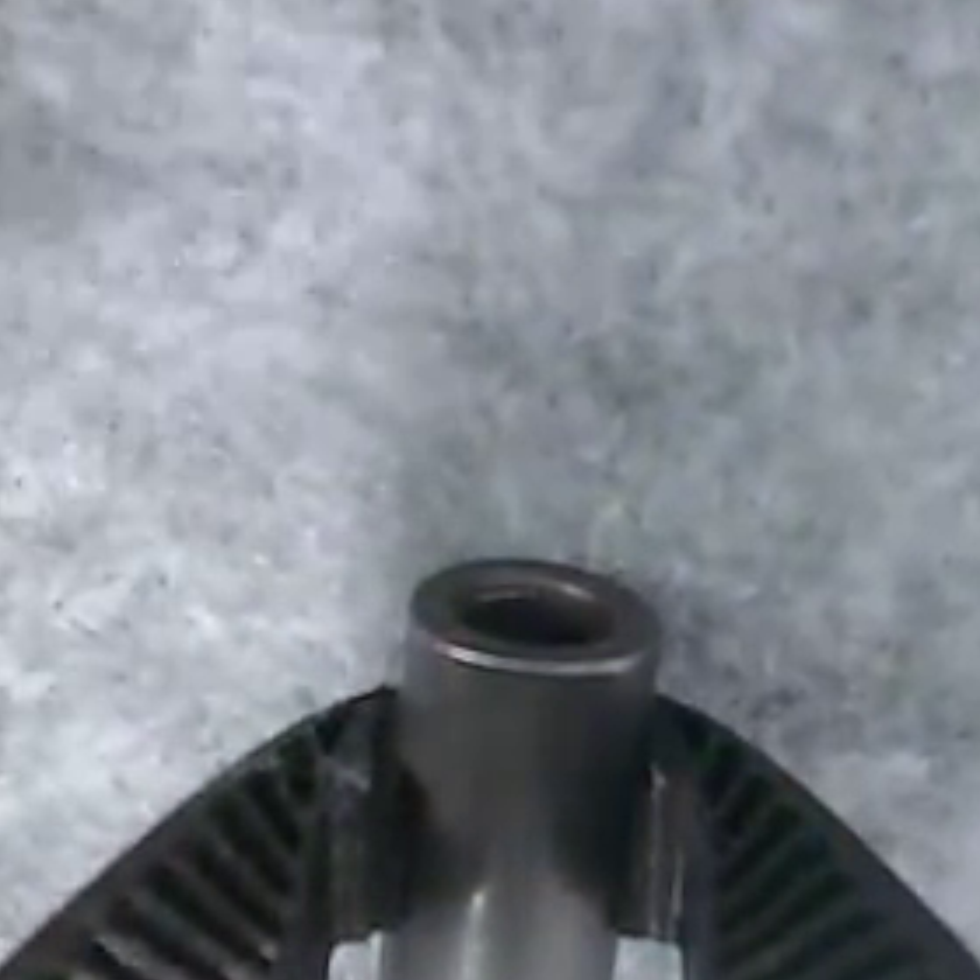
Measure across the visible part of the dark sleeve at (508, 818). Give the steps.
True span ≈ 2.4 cm
Edges: (334, 827), (680, 811)
Span in pixels = √((680 - 334)² + (827 - 811)²) = 346 px
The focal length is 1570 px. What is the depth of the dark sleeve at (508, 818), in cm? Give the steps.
Distance = focal length · true span / span in pixels = 1570 · 2.4 / 346 = 10.9 cm
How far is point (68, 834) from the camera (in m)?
0.129
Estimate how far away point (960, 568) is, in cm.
12.1
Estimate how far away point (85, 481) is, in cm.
12.0
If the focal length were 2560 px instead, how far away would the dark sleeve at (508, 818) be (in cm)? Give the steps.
Distance = focal length · true span / span in pixels = 2560 · 2.4 / 346 = 17.8 cm
